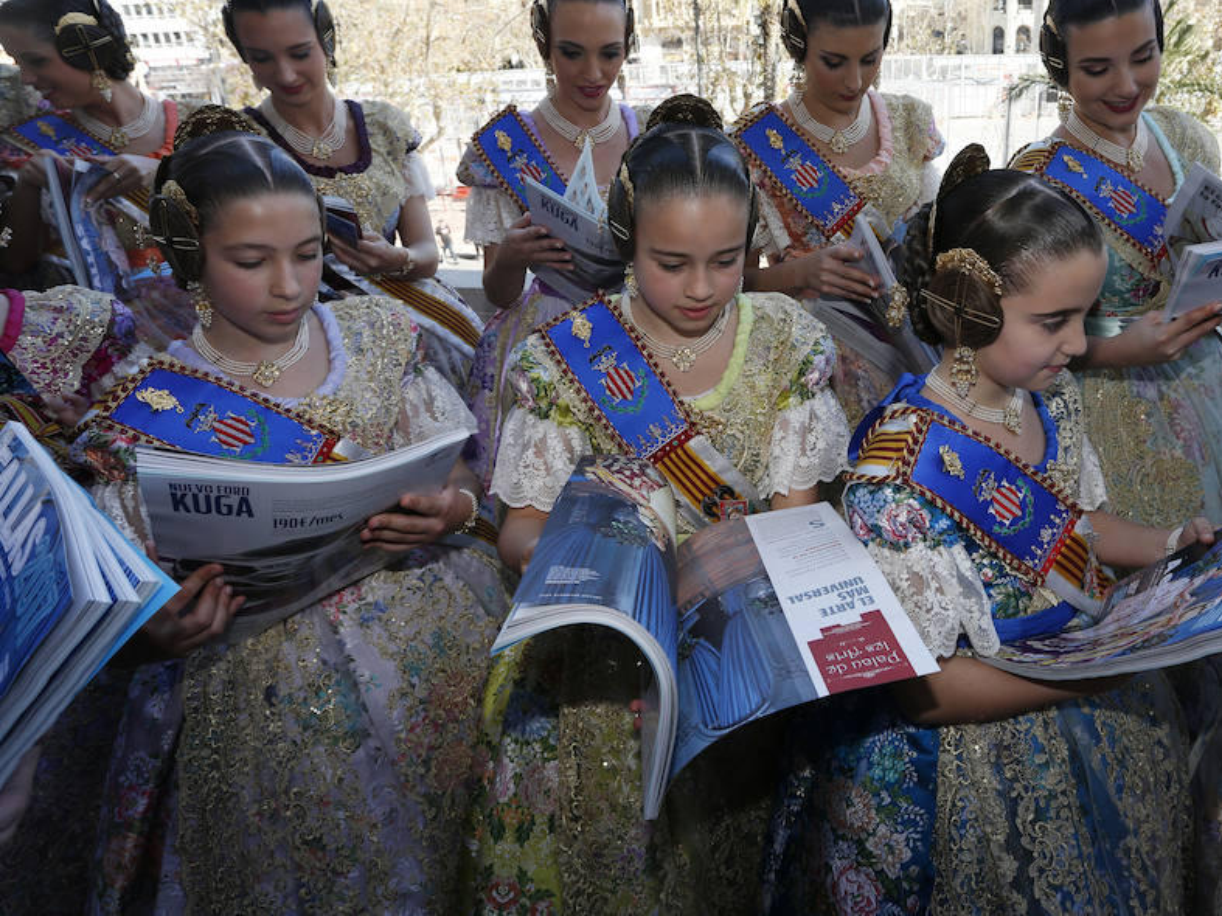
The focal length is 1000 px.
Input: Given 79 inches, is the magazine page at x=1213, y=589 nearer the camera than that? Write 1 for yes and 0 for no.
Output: 1
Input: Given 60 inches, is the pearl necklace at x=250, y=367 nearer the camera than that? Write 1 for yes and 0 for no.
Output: 1
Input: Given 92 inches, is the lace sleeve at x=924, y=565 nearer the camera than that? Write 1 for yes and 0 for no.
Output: 1
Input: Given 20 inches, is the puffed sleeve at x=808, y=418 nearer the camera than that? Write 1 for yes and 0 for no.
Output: 0
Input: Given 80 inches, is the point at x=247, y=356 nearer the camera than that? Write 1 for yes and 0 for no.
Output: 1
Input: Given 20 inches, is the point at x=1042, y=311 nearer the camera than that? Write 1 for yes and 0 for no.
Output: 0
